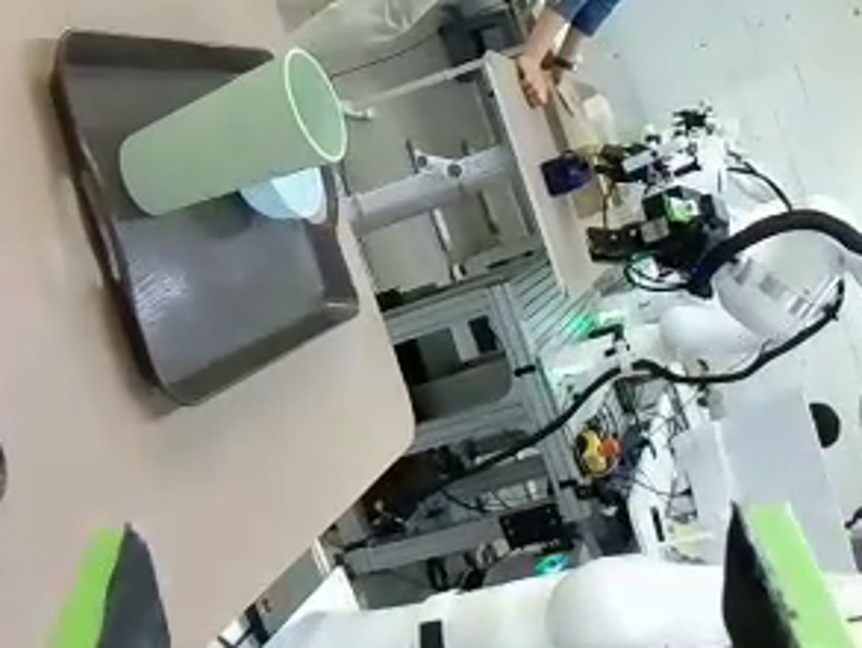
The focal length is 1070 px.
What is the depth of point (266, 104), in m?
0.72
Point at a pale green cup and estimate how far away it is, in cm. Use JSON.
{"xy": [263, 128], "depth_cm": 72.7}
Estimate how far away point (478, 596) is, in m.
1.01
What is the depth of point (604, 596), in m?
0.95
